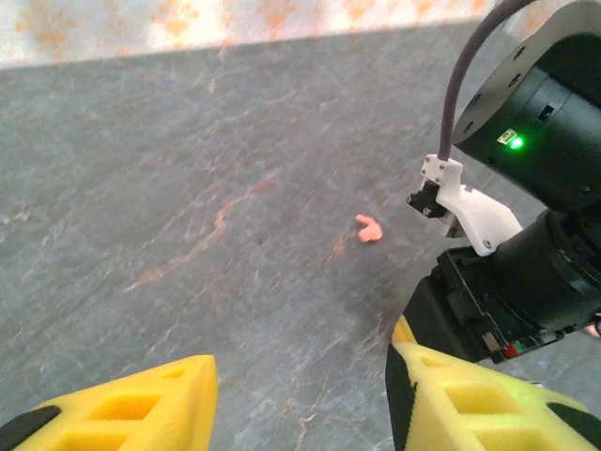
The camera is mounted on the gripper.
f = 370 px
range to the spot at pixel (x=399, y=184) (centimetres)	41.0
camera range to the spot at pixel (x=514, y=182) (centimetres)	17.0
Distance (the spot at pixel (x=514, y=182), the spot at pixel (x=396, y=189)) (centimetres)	23.5
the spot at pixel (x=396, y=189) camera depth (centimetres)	40.4
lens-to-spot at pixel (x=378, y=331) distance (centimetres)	30.6
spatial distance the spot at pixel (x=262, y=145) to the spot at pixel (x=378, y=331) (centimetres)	23.0
